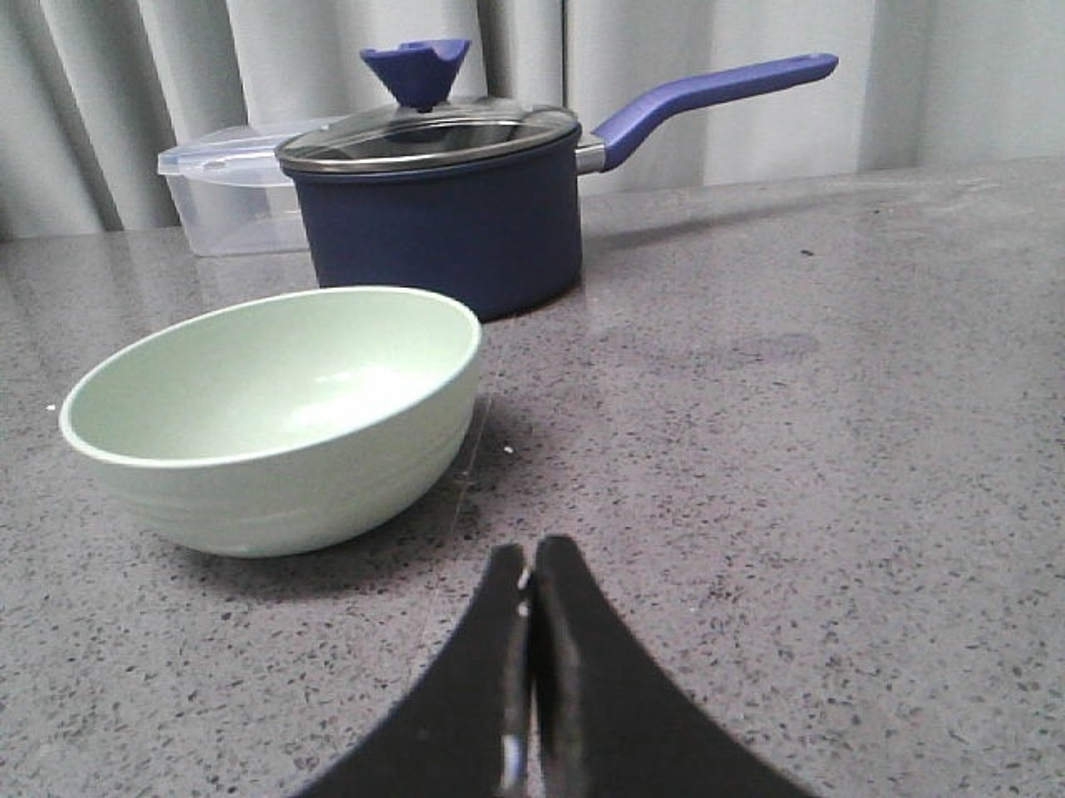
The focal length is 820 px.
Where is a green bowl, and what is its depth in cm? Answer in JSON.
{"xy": [275, 424], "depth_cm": 33.1}
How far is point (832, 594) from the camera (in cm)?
22.7
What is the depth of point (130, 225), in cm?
73.8
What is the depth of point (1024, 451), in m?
0.280
